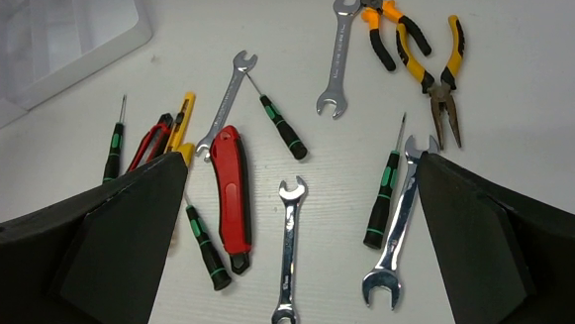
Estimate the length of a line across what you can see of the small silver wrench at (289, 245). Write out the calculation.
Actual size ≈ 12.1 cm
Endpoints: (285, 319), (293, 189)
Size in pixels = √((293 − 285)² + (319 − 189)²) = 130 px
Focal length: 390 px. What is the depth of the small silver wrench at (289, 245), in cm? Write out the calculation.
Distance = focal length × actual size / size in pixels = 390 × 12.1 / 130 = 36.3 cm
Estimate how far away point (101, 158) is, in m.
0.51
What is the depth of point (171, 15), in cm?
60.4
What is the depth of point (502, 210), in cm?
8.5
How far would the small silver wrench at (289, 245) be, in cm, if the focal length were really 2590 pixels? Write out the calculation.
Distance = focal length × actual size / size in pixels = 2590 × 12.1 / 130 = 241.1 cm
